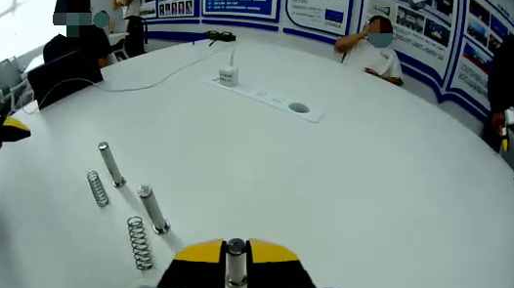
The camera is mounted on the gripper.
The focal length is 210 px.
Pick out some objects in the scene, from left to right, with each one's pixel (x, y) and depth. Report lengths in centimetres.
- metal spring: [98, 190], 19.3 cm
- metal spring: [142, 252], 15.3 cm
- black glasses: [227, 36], 89.4 cm
- white power adapter: [229, 75], 42.4 cm
- white power strip: [293, 107], 37.9 cm

